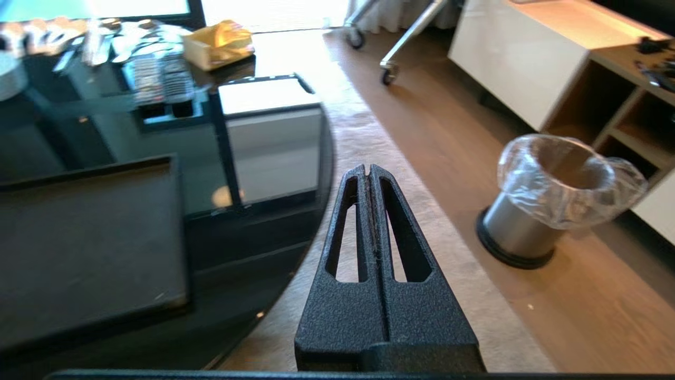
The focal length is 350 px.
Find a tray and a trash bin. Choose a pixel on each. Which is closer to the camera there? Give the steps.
Tray: pixel (95, 277), depth: about 40.1 cm
Trash bin: pixel (542, 172), depth: about 78.6 cm
Compare the depths: 40.1 < 78.6
Closer: tray
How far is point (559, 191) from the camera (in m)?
0.75
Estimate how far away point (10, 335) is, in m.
0.35
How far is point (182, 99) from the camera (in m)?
0.64
